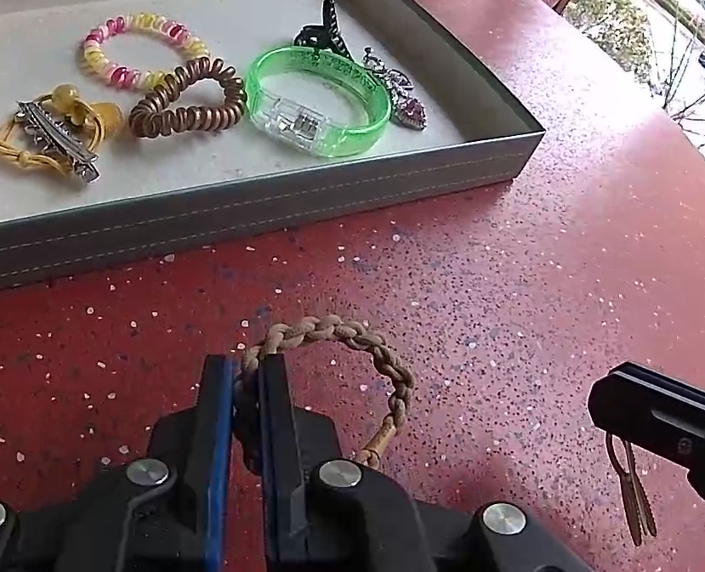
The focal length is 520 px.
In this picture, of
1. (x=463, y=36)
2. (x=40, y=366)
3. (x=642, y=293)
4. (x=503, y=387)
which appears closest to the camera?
(x=40, y=366)

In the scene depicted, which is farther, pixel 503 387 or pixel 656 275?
pixel 656 275

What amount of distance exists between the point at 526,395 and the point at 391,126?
6.03 inches

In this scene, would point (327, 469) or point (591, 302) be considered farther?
point (591, 302)

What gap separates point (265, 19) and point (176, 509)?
0.999ft

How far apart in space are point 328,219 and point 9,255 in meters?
0.129

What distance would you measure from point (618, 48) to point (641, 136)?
13.553ft

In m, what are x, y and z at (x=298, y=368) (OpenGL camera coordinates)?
(-0.018, -0.029, -0.180)

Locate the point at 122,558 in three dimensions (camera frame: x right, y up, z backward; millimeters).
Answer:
(-29, -38, -60)

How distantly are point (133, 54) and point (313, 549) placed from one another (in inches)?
10.09

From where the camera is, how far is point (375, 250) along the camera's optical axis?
0.223 m

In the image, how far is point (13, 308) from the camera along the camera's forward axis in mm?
153

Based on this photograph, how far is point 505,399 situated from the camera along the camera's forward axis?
203mm

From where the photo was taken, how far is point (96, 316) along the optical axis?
0.539 feet

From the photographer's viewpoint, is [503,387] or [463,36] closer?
[503,387]

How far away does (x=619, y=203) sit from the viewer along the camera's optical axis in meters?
0.319

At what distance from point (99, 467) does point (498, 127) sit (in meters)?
0.260

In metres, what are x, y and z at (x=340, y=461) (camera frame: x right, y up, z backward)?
(-0.001, -0.030, -0.086)

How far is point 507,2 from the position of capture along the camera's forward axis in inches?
18.84

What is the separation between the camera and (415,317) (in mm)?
210

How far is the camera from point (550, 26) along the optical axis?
480 mm

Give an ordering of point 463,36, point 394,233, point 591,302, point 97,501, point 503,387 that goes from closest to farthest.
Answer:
point 97,501 < point 503,387 < point 394,233 < point 591,302 < point 463,36

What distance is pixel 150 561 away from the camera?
6.6 cm
